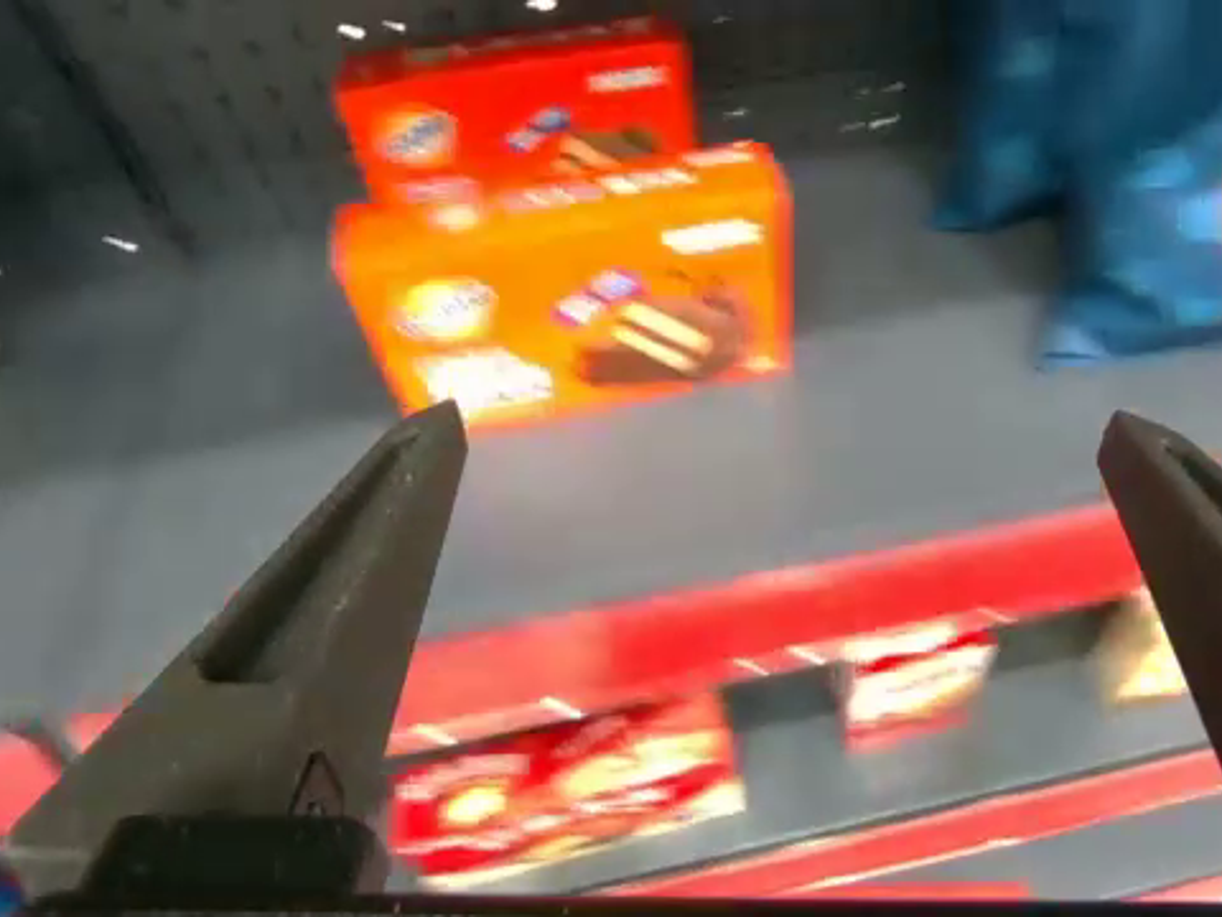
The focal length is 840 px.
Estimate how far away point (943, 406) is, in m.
0.376
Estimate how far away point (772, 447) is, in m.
0.363
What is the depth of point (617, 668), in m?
0.329
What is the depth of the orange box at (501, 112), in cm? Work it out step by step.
Real size ≈ 16.5 cm
Edges: (349, 133), (689, 88)
Size in pixels = sqrt((689 - 349)^2 + (133 - 88)^2) = 343 px
Depth = focal length * real size / size in pixels = 840 * 16.5 / 343 = 40.4 cm
